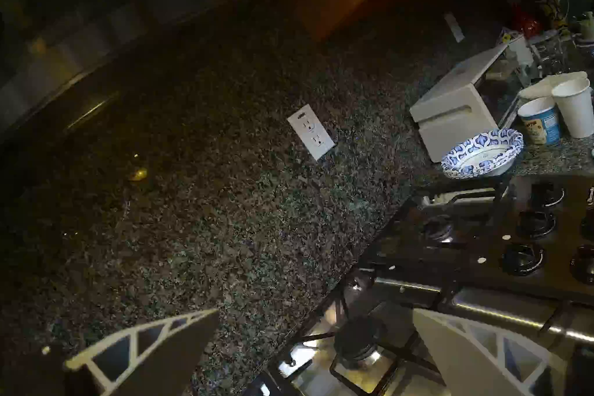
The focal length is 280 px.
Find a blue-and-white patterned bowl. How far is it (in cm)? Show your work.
Position in the image: (490, 146)
Edge pixels: (442, 158), (522, 149)
Size in pixels = sqrt((522 - 442)^2 + (158 - 149)^2) = 81 px
True size: about 17.7 cm
Depth = focal length * true size / size in pixels = 280 * 17.7 / 81 = 61.2 cm
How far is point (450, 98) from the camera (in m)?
0.67
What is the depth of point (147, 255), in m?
0.47
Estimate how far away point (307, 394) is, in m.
0.43
